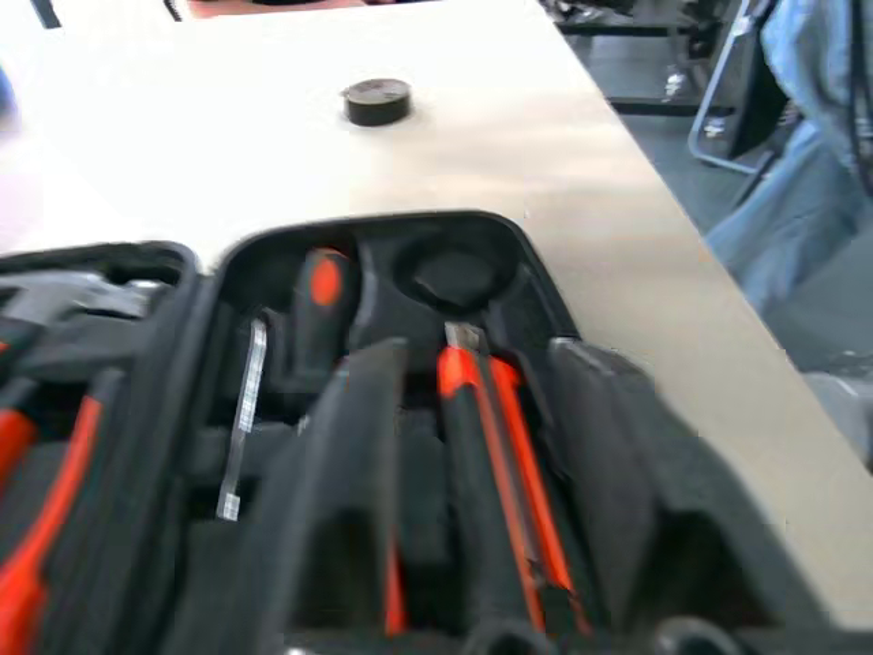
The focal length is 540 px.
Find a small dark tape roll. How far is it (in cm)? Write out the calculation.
Pixel: (375, 103)
Endpoints: (345, 103), (409, 103)
Size in the image = 409 - 345 = 64 px
Real size ~ 4.7 cm
Distance = focal length * real size / size in the image = 540 * 4.7 / 64 = 39.7 cm
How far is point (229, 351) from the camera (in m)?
0.212
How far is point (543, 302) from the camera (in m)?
0.210
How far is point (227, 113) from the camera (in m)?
0.429
